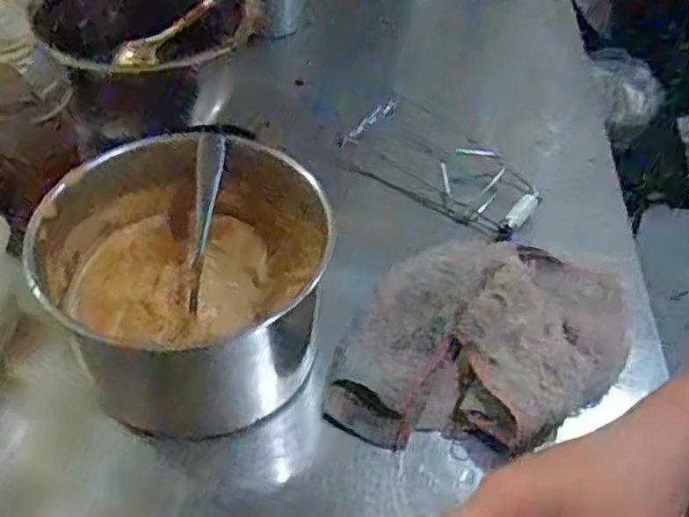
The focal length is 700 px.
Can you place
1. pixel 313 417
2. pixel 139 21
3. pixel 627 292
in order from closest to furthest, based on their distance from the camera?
pixel 313 417, pixel 627 292, pixel 139 21

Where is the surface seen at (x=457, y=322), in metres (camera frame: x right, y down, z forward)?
(0.082, 0.046, 0.512)

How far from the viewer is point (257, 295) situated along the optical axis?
543 millimetres

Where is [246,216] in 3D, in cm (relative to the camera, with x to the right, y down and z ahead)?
(-7.6, -3.2, 54.7)

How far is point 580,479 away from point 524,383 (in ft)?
0.754

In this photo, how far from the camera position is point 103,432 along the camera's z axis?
1.558 ft

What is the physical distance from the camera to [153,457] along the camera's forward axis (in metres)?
0.471

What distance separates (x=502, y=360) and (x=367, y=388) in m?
0.098

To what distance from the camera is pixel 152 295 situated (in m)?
0.520

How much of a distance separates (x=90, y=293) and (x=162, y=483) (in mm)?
151

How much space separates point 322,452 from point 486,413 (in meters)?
0.117

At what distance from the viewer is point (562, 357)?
510 millimetres

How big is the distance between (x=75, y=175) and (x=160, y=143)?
7.3 cm

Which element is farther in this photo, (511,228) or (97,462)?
(511,228)

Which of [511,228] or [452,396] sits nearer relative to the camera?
[452,396]

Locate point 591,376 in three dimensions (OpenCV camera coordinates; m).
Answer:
(0.178, 0.085, 0.505)

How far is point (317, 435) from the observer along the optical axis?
1.625 ft

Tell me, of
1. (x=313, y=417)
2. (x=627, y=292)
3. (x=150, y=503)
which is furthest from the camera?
(x=627, y=292)

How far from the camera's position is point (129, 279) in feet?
1.724

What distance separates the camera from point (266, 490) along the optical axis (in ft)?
1.541

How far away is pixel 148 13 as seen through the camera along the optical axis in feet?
2.354

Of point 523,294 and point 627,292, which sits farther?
point 627,292

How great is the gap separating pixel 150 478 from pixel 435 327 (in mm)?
222
